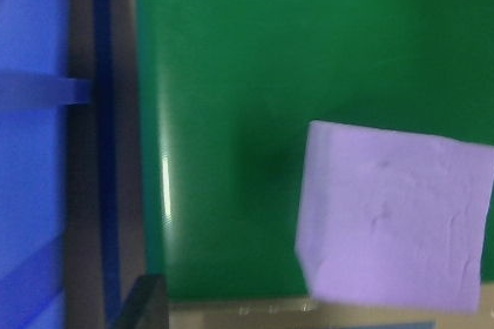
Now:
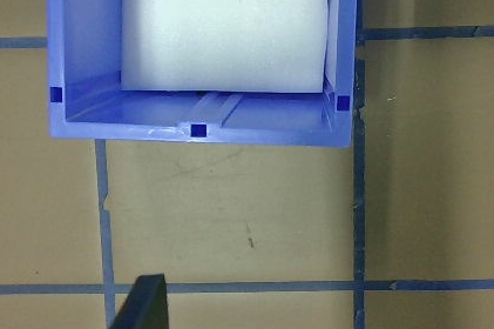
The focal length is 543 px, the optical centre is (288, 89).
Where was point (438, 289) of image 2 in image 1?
out of view
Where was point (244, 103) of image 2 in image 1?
out of view
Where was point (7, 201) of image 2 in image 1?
out of view
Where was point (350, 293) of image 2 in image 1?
out of view
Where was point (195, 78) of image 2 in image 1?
out of view
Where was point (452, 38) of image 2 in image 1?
out of view
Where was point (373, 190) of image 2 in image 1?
out of view
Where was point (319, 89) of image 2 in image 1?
out of view
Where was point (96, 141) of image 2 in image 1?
out of view
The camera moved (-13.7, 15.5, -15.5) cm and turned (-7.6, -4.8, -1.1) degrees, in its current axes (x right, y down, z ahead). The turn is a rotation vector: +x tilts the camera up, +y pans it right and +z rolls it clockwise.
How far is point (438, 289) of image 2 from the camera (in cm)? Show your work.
Same point in image 1: out of view, so can't triangulate
Depth by eye ≈ 52.6 cm
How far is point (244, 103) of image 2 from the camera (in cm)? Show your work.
Same point in image 1: out of view, so can't triangulate
Depth by eye ≈ 44.8 cm
